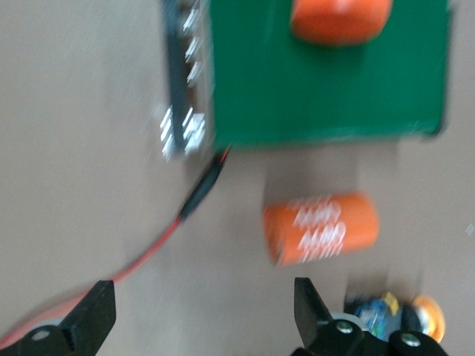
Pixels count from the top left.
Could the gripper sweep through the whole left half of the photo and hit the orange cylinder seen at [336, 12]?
no
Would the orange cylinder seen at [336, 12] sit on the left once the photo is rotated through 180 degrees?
yes
